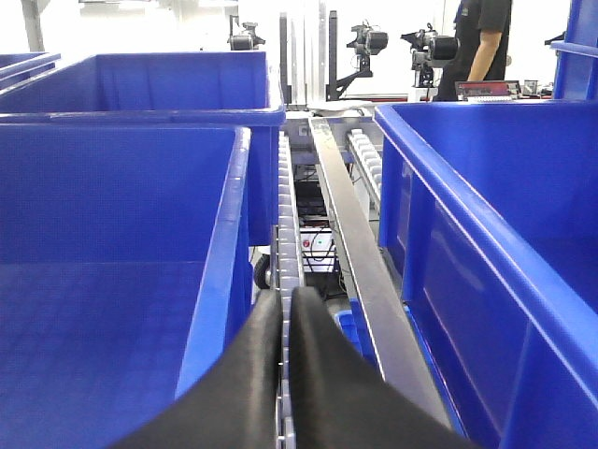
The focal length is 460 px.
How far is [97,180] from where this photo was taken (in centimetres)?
47.5

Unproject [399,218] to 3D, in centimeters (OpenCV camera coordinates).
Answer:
(11.7, 1.4, 47.9)

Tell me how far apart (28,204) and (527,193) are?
21.77 inches

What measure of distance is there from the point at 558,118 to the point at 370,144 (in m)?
0.444

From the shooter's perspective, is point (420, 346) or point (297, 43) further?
point (297, 43)

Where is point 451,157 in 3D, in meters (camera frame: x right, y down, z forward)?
(0.184, -0.052, 0.515)

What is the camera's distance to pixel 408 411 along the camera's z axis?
0.067 meters

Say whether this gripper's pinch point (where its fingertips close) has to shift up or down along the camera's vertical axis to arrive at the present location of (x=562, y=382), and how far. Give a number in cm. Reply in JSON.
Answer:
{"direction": "down", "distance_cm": 4.8}

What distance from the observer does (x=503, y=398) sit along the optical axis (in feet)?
0.874

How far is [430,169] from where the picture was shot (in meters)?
0.332

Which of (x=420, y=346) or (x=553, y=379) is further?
(x=420, y=346)

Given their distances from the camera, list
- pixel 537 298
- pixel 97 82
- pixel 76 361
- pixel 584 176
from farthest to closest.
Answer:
pixel 97 82
pixel 584 176
pixel 76 361
pixel 537 298

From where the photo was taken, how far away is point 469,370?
12.56 inches

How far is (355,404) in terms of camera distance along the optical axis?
68 millimetres

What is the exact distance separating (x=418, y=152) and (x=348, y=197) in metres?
0.302

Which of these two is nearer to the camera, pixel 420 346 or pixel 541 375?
pixel 541 375

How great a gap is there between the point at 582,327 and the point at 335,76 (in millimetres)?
2105

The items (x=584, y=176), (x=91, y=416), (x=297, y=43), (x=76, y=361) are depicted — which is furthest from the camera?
(x=297, y=43)

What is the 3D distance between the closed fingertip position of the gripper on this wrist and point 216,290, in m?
0.112

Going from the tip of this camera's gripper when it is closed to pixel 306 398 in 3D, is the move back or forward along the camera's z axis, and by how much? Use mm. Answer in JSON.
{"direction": "back", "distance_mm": 37}

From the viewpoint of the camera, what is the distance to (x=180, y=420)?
0.063m

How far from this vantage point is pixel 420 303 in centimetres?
42.2

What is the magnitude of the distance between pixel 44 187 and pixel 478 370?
0.432m

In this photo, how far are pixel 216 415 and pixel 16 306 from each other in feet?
1.535

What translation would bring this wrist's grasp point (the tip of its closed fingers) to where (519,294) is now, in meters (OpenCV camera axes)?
(0.107, 0.011, 0.093)

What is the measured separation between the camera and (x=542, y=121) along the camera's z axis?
0.503 m

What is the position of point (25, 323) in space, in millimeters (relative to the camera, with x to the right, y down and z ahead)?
(-242, 110, 430)
